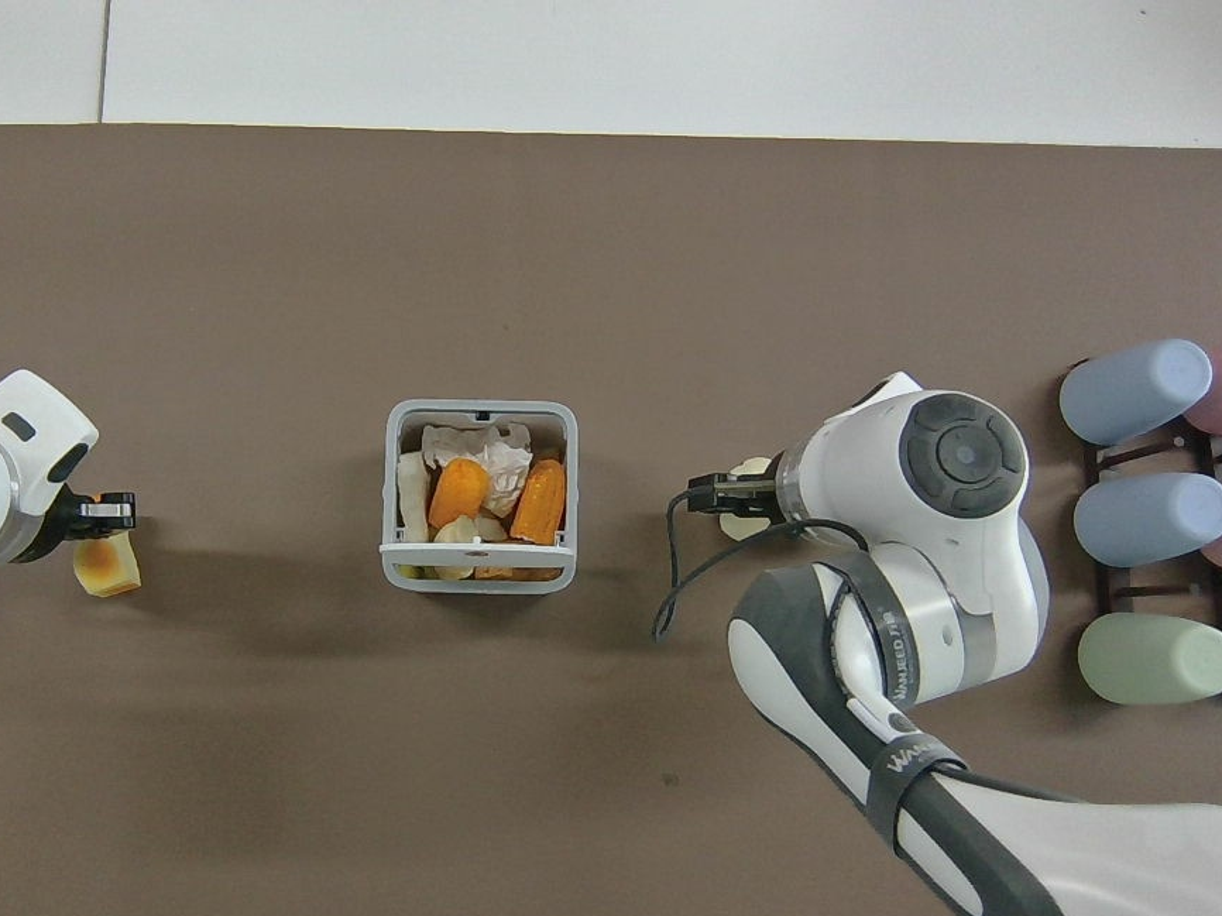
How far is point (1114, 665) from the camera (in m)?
0.813
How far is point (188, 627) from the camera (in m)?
0.858
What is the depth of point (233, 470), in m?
0.881
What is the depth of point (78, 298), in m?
0.897
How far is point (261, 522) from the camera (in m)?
0.880
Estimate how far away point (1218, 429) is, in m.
0.869
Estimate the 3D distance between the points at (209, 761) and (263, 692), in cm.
7.5
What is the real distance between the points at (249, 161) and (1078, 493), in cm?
83.2
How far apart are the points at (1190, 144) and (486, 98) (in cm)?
67.9
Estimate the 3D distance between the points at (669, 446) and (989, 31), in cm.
53.4
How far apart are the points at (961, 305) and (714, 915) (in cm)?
59.8
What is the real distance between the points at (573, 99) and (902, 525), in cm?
58.8
